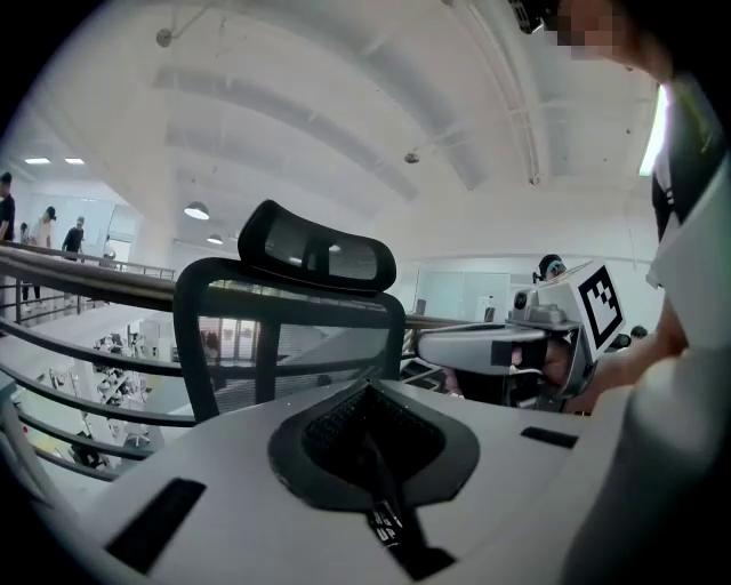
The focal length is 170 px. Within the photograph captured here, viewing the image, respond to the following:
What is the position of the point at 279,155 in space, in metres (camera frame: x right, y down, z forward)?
(-1.739, -2.764, 2.733)

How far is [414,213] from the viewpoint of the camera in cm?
378.6

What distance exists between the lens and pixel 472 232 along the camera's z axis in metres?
2.884

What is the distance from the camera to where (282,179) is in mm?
3367

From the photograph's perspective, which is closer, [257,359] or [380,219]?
[257,359]

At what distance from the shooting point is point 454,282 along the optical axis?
4561mm

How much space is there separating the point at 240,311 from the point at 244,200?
534.5cm

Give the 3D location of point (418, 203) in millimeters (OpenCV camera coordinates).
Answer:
(1250, -2082, 3697)

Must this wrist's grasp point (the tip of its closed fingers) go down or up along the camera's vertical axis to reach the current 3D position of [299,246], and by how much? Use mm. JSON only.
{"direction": "up", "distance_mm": 152}

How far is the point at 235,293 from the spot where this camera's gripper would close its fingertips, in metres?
0.280

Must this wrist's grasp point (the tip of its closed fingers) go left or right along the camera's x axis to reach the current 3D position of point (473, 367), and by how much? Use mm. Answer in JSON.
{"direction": "right", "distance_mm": 72}

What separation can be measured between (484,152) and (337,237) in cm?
325.0

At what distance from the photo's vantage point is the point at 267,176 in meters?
3.206

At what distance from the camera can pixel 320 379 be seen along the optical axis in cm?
35.8

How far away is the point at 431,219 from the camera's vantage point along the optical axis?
3483 millimetres

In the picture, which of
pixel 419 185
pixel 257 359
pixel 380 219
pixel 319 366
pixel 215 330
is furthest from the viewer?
pixel 380 219

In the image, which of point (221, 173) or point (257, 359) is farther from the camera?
point (221, 173)

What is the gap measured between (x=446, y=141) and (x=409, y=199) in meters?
1.908

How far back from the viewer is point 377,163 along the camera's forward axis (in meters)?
2.924

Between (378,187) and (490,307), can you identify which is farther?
(378,187)

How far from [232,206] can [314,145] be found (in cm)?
319.7

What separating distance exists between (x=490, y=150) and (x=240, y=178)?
5.077 m

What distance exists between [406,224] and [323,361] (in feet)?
13.629

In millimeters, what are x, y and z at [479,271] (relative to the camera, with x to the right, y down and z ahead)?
(3028, -562, 4093)

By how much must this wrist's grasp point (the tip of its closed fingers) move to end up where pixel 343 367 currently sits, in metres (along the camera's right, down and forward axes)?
(-0.061, 0.127, 0.282)

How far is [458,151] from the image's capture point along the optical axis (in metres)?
2.122

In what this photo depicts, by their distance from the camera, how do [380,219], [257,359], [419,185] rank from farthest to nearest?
[380,219] > [419,185] > [257,359]
